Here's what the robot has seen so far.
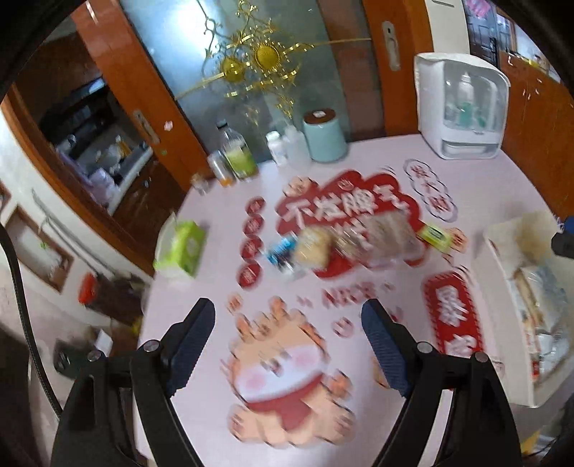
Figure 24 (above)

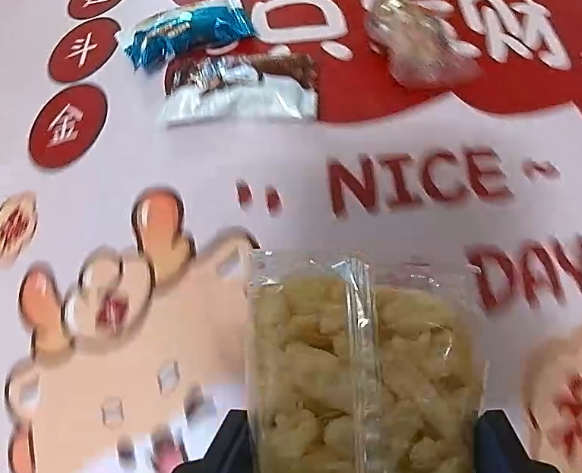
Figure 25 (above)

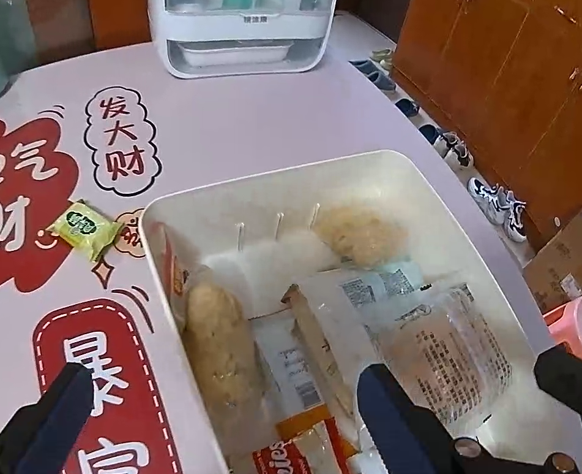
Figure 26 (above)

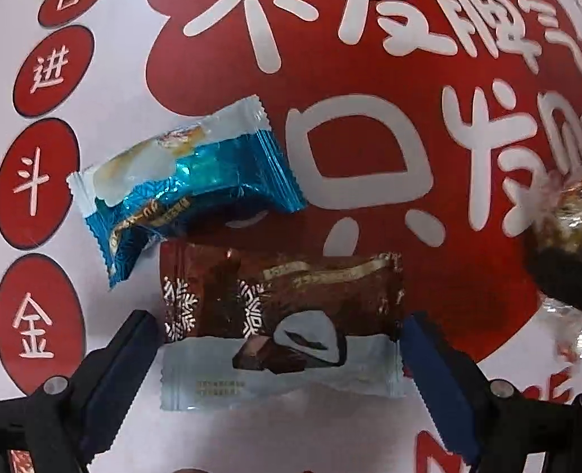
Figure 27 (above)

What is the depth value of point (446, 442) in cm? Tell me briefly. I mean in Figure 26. Approximately 7.4 centimeters.
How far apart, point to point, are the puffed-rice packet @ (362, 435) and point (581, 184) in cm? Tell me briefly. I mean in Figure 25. approx 20.3 centimeters
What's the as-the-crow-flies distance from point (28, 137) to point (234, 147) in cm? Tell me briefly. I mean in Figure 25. About 13.6 centimeters, straight-line.
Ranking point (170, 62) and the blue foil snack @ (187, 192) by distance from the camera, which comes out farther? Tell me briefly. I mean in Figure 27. Point (170, 62) is the more distant one.
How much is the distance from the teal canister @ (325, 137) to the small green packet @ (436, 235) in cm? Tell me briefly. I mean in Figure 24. About 35.4 centimeters.
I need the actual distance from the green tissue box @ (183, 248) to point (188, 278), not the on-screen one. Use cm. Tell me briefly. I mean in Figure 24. approx 7.6 centimeters
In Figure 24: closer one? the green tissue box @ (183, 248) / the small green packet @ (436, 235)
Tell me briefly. The small green packet is nearer the lens.
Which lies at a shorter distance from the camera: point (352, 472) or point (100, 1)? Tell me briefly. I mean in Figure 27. Closer: point (352, 472)
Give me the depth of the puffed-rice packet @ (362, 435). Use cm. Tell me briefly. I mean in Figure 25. The depth is 8.7 centimeters.
